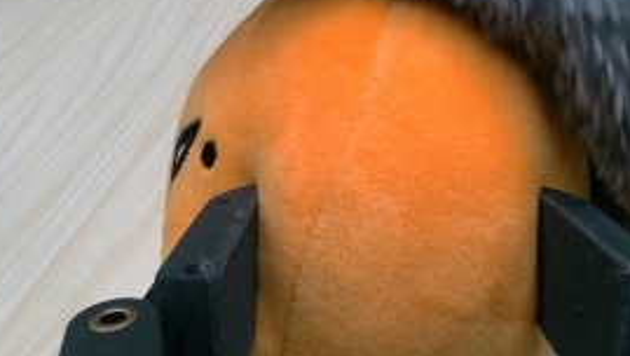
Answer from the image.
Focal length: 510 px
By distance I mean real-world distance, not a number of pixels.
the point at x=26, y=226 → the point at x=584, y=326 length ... 9.5 in.
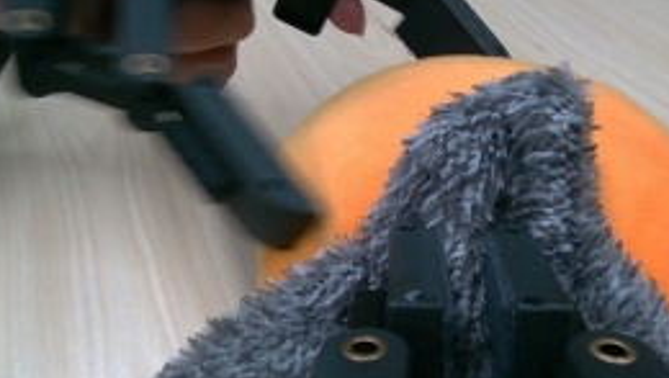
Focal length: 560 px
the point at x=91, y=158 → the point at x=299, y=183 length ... 8.2 in.
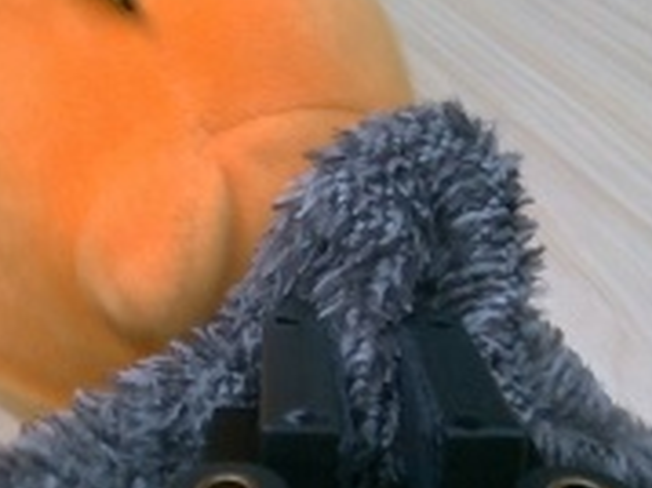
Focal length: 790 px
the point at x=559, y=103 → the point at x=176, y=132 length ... 7.4 in.
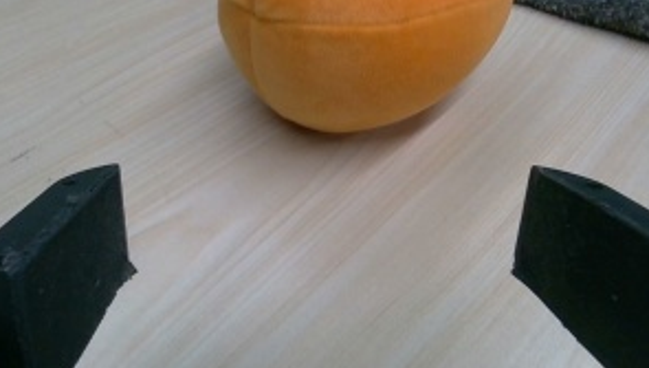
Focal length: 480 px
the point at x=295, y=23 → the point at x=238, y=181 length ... 3.3 in.
